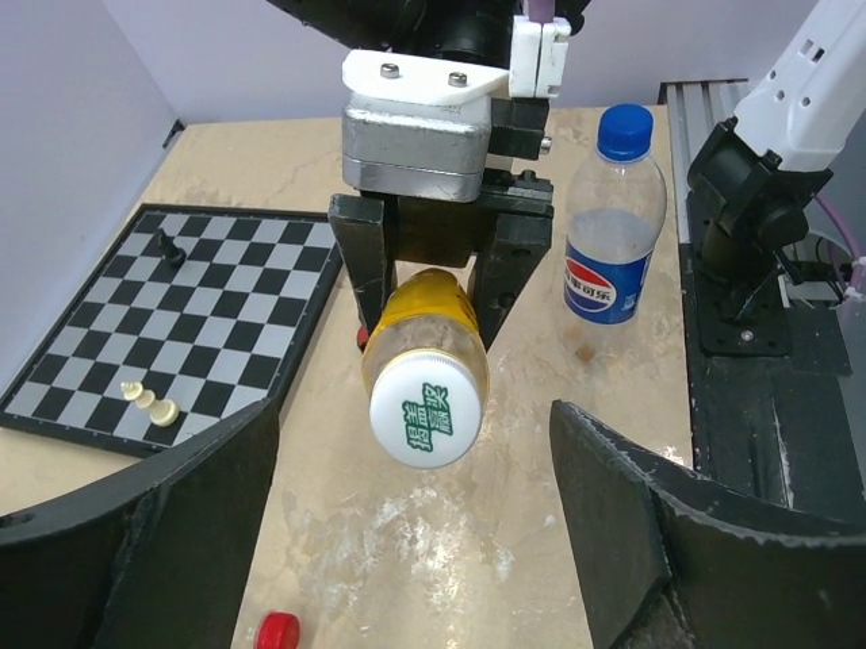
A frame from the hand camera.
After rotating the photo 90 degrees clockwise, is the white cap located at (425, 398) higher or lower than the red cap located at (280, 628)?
lower
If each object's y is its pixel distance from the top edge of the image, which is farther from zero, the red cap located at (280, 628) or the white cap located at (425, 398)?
the red cap
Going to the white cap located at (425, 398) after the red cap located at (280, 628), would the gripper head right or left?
right
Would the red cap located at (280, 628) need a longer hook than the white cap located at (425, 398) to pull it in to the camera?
yes
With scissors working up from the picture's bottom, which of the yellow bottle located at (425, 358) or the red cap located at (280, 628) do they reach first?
the red cap
